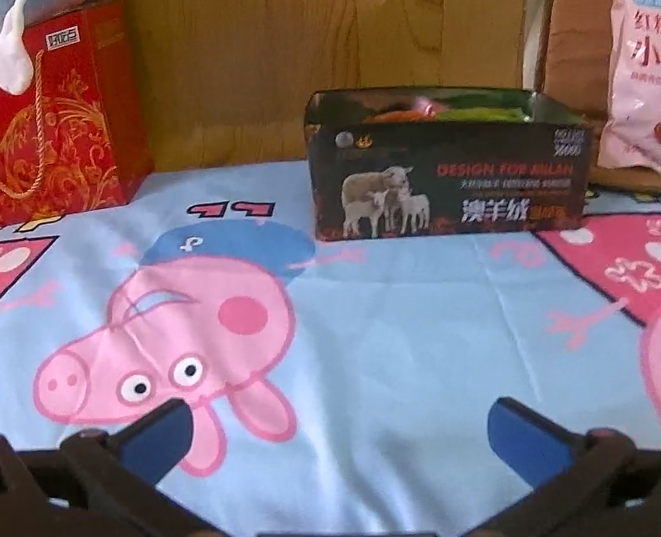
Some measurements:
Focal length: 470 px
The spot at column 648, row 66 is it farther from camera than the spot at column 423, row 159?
yes
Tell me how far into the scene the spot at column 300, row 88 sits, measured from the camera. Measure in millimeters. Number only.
483
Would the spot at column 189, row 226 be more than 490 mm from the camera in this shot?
no
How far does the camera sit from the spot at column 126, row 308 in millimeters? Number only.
286
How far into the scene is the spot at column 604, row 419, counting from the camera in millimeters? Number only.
189
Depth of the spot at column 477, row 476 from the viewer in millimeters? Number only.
176
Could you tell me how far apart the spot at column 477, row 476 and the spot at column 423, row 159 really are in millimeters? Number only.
202
